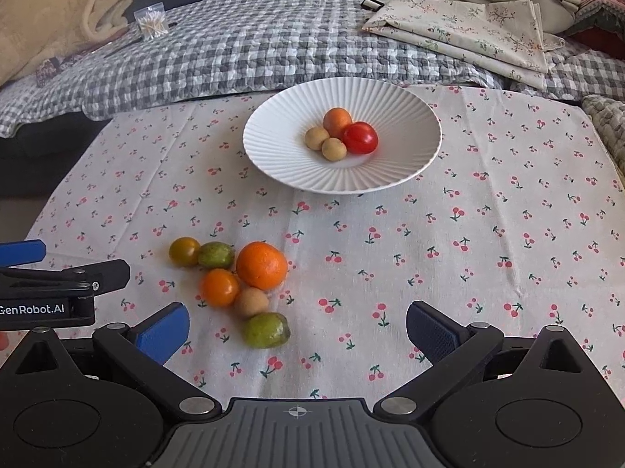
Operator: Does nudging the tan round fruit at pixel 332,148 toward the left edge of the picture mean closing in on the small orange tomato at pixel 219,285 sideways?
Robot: yes
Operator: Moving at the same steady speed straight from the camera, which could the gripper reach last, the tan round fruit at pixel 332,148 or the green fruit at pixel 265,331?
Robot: the tan round fruit
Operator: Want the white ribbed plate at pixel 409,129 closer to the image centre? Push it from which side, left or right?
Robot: right
